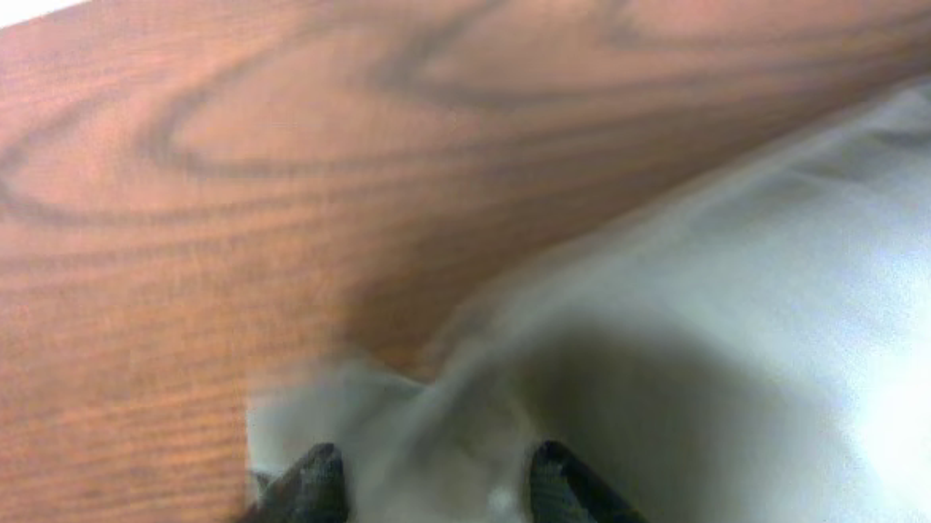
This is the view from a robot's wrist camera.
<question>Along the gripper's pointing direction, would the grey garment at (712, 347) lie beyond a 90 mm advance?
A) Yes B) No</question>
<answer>B)</answer>
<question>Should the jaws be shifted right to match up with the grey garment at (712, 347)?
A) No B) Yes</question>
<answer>B)</answer>
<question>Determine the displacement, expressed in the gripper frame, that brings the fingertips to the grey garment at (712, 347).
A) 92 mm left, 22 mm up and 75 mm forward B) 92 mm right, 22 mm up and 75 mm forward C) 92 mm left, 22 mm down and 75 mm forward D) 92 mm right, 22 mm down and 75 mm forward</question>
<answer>D)</answer>
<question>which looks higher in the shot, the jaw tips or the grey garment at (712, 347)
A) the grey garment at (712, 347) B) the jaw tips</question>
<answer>A)</answer>
